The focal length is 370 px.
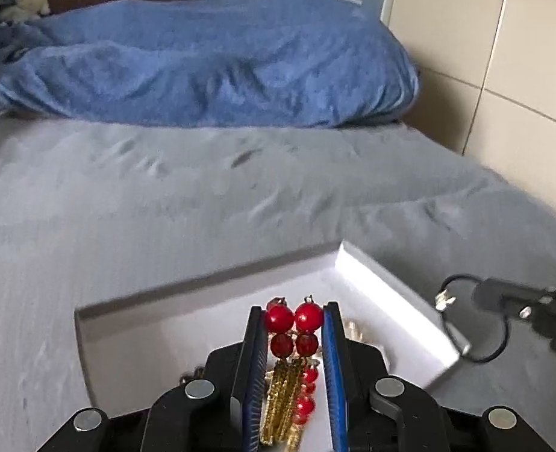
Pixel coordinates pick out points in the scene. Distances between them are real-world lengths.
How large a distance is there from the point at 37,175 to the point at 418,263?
0.611 meters

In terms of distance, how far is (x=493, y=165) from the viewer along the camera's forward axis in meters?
1.393

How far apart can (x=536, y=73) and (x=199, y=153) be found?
1.316 m

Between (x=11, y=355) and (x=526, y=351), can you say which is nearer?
(x=11, y=355)

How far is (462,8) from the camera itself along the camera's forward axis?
137.5 centimetres

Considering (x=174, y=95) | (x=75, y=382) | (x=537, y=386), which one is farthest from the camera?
(x=174, y=95)

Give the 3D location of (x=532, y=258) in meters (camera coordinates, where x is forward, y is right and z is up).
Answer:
(0.504, 0.416, -0.054)

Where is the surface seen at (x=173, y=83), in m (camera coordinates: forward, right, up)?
(0.883, -0.271, 0.365)

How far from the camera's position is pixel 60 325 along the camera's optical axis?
0.955ft

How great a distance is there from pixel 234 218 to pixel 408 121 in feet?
5.359

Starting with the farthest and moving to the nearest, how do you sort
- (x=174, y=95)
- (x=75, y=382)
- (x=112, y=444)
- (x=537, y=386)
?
1. (x=174, y=95)
2. (x=537, y=386)
3. (x=75, y=382)
4. (x=112, y=444)

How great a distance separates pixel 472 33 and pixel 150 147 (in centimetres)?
150.0

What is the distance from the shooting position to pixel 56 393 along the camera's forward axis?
0.760 feet

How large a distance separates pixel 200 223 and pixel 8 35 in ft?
3.202

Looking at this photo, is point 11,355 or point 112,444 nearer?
point 112,444

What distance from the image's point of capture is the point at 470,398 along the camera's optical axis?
0.277 meters

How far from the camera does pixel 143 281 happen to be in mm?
369

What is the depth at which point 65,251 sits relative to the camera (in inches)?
15.08

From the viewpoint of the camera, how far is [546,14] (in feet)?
3.260

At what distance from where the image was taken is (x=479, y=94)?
139.7 centimetres

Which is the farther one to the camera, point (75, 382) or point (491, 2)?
point (491, 2)

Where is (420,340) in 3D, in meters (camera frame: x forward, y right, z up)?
(0.336, 0.140, -0.113)

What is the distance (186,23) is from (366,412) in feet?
3.877
